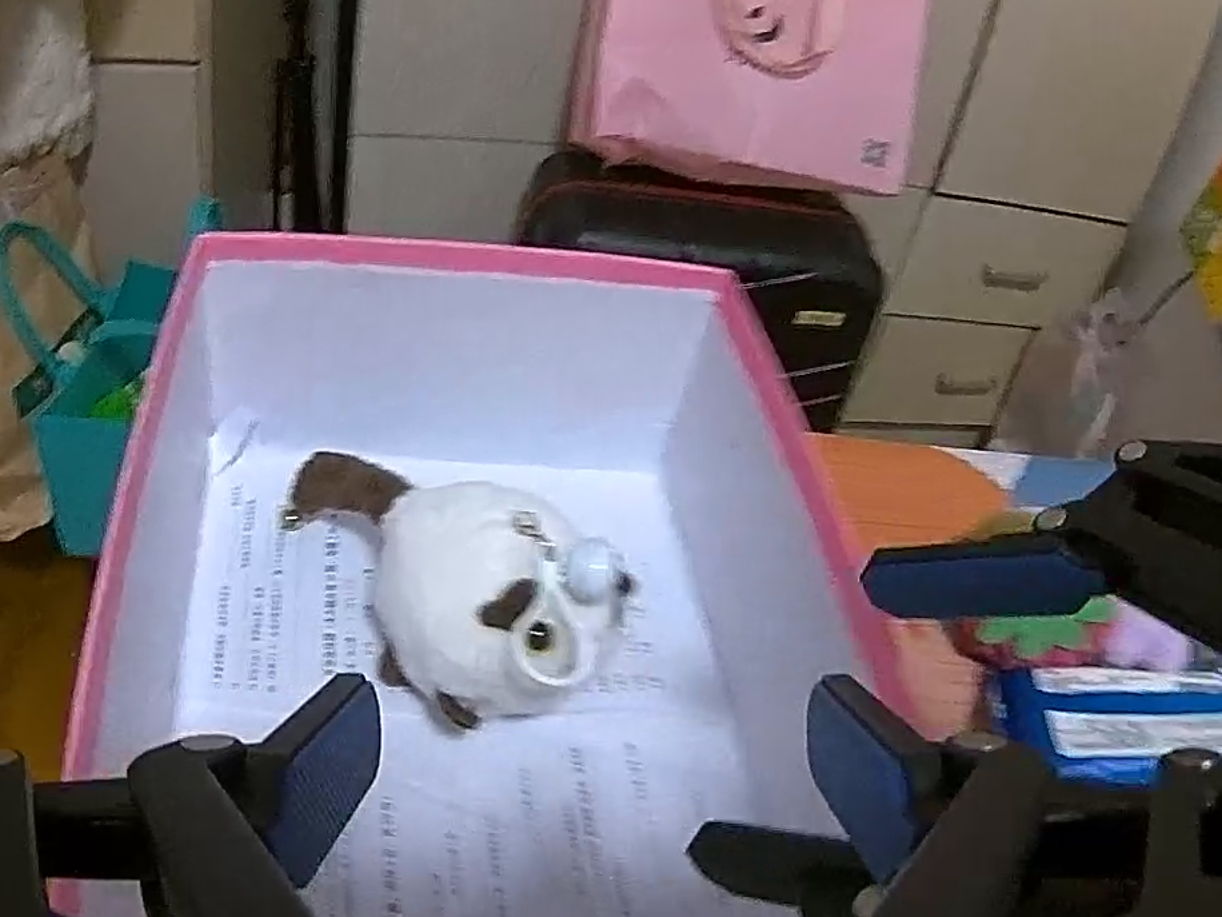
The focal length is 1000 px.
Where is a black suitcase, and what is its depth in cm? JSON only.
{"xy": [798, 248], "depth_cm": 93.8}
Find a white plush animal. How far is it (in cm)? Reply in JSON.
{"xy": [494, 609], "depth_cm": 30.4}
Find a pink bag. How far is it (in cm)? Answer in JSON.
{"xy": [746, 50], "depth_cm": 87.6}
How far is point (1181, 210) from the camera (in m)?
1.13
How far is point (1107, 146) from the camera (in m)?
1.13
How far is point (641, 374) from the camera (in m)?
0.41
